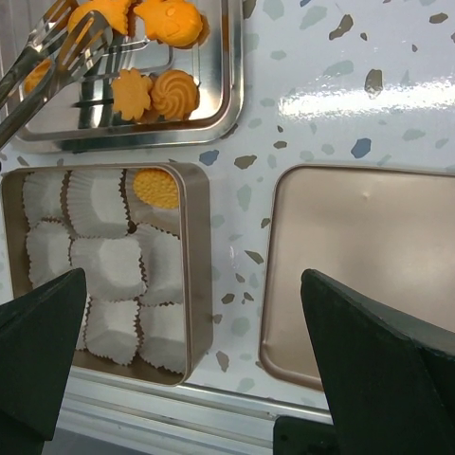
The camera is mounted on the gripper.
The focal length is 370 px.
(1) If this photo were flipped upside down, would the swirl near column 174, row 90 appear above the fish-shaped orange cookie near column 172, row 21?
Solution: Yes
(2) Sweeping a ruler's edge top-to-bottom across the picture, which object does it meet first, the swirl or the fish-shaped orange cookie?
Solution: The fish-shaped orange cookie
